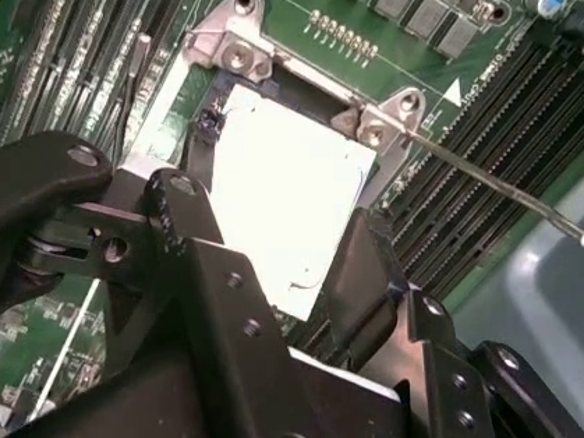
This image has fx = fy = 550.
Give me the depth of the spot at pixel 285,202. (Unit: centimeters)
Approximately 14.6 centimeters

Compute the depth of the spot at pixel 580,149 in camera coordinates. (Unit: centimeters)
Approximately 17.5 centimeters

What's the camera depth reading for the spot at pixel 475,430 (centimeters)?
Approximately 8.7 centimeters

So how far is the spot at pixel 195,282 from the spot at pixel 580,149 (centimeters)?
Approximately 14.1 centimeters

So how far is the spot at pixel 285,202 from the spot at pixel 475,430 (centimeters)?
Approximately 7.6 centimeters

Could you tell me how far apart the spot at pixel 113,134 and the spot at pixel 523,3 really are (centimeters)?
Approximately 12.1 centimeters

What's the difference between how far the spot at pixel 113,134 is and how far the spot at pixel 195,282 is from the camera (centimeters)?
Approximately 8.0 centimeters

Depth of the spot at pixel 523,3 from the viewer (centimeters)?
Approximately 15.4 centimeters

